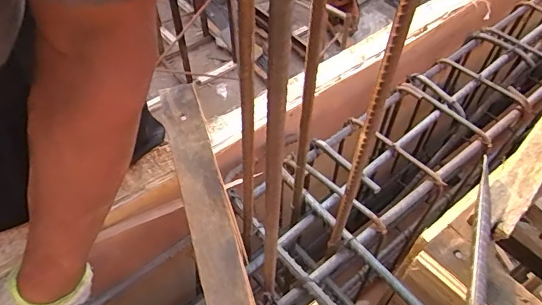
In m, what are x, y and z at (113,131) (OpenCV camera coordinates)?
(-0.111, -0.015, 0.316)

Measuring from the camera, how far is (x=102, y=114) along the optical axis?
30.5cm

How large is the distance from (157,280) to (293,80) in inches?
12.51

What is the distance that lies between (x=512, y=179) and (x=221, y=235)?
32.2cm

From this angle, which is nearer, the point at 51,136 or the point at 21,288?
the point at 51,136

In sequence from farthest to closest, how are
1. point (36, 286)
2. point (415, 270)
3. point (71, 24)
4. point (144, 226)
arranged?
point (144, 226)
point (415, 270)
point (36, 286)
point (71, 24)

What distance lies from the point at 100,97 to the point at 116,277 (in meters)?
0.30

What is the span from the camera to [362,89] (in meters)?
0.65

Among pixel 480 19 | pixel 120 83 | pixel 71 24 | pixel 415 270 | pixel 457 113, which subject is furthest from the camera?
pixel 480 19

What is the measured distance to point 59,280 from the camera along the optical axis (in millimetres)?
375

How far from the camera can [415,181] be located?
70.4 centimetres

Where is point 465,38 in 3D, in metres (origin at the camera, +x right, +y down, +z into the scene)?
(0.298, -0.175, 0.652)

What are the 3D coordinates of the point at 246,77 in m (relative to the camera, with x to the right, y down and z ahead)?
(-0.016, -0.049, 0.289)

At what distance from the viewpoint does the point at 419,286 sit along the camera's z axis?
0.44 m

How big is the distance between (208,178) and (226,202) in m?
0.03

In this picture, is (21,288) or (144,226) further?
(144,226)

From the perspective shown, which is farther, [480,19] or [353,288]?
[480,19]

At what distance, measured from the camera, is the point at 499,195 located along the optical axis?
446 millimetres

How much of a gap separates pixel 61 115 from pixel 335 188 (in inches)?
11.17

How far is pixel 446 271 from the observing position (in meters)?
0.41

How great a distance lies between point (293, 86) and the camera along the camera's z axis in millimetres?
555

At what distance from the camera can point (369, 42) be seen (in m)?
0.61

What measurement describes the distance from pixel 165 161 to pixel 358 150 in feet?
0.77
